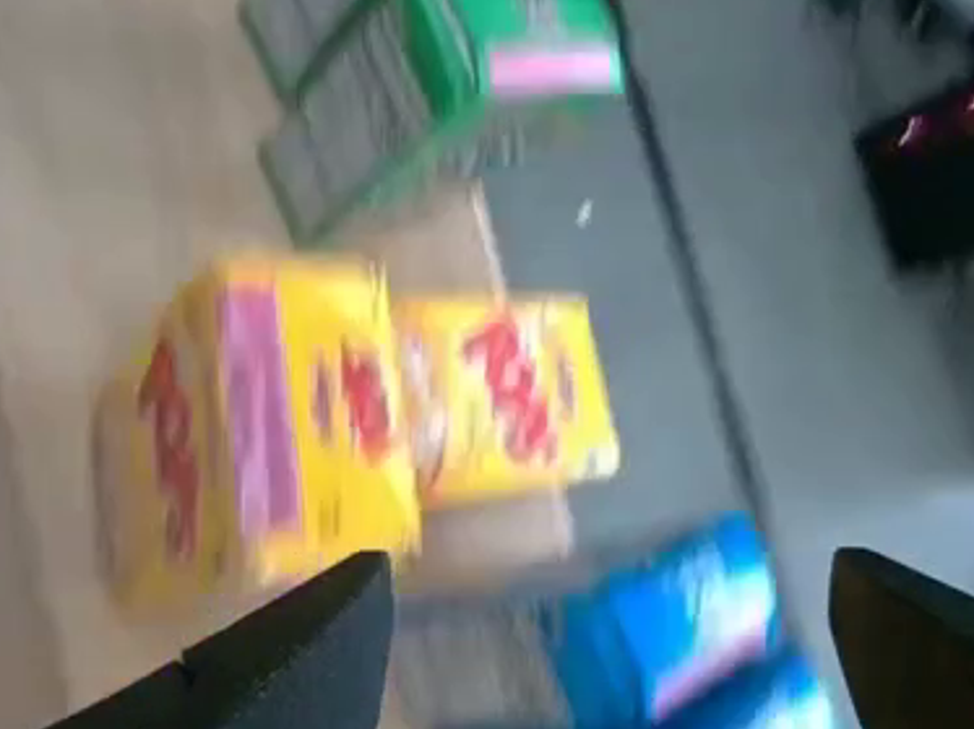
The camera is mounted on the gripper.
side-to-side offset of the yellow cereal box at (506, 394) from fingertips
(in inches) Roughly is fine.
Left: 1 in
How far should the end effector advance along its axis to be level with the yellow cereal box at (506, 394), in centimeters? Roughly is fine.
20 cm
